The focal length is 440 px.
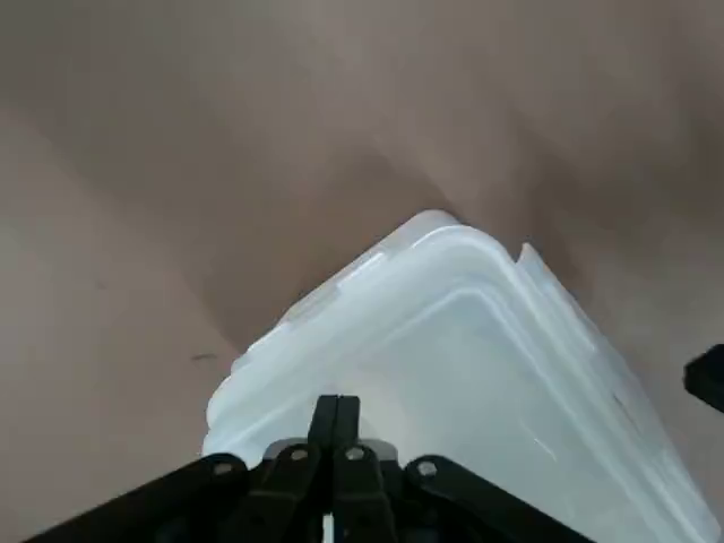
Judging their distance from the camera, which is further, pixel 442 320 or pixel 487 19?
pixel 487 19

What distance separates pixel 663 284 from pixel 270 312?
254mm

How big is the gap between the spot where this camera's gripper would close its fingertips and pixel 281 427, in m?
0.035

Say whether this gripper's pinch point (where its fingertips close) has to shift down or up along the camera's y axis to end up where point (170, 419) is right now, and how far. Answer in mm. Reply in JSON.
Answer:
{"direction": "down", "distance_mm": 57}

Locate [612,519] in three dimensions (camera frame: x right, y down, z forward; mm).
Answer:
(130, 127, 227)

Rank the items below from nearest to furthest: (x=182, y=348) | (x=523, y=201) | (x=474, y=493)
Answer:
(x=474, y=493) < (x=523, y=201) < (x=182, y=348)

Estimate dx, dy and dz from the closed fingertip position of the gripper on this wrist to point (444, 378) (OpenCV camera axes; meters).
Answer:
(0.042, -0.008, 0.029)

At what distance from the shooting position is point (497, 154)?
258mm

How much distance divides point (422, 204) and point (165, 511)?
0.217 meters

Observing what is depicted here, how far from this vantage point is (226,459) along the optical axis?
107mm

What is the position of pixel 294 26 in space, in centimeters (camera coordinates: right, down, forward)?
(-3.9, -14.2, 24.6)

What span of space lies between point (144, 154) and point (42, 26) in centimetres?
8.8

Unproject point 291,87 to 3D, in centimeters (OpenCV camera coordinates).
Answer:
(-4.2, -11.1, 25.6)

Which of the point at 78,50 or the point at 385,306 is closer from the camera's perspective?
the point at 385,306

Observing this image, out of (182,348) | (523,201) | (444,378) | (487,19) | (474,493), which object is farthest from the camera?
(182,348)

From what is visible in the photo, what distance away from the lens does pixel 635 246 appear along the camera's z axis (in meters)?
0.268

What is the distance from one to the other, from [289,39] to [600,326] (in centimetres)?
26.1

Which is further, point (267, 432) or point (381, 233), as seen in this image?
point (381, 233)

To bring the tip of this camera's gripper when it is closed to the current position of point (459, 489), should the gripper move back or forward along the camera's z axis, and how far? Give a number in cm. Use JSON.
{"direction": "back", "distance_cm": 6.2}

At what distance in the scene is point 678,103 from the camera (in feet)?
0.798

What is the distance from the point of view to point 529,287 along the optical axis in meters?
0.162

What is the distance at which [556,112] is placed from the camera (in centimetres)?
24.9

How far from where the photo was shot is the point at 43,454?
1.150 feet

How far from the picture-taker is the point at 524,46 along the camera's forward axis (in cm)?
24.1

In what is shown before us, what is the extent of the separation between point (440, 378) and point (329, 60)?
18.6 centimetres

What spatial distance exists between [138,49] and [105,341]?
197mm

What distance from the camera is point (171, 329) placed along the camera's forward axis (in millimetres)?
308
